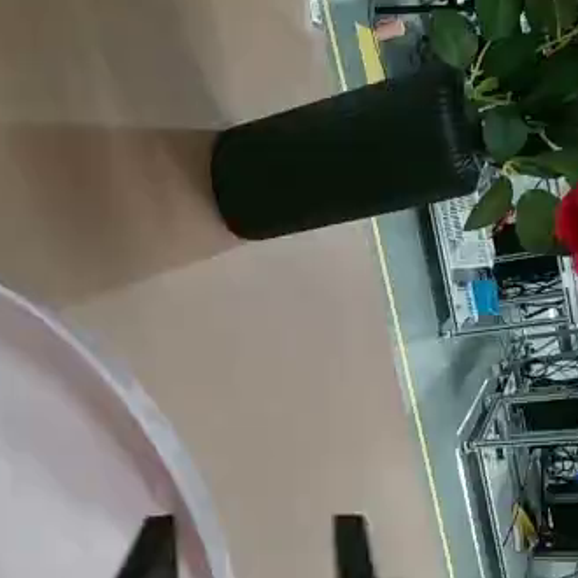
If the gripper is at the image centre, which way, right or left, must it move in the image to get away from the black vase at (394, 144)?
left
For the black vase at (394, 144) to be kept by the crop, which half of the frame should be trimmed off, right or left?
left
